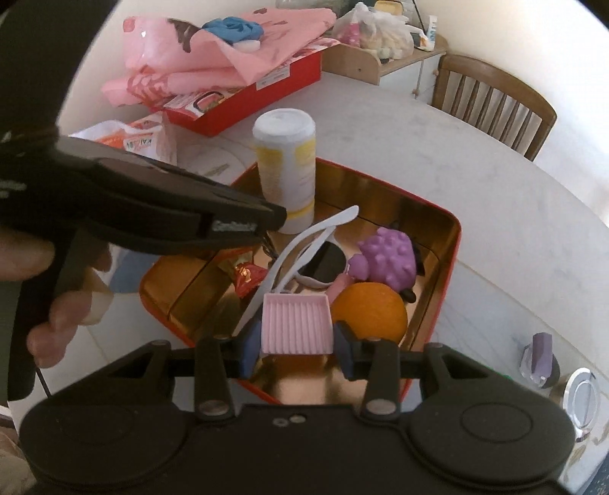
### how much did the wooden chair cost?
i can't tell the price of the chair from a photo.

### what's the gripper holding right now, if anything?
it looks like it has a pink ribbed object between its jaws.

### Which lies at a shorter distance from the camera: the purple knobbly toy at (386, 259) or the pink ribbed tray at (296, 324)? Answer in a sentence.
Of the purple knobbly toy at (386, 259) and the pink ribbed tray at (296, 324), nearest the camera position is the pink ribbed tray.

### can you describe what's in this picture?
a black gripper is over a marble-look table with a red-rimmed, copper-coloured tray of odds and ends, and there's a wooden chair and some bags in the background.

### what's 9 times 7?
it's 63

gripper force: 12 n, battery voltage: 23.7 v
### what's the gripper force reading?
12 n

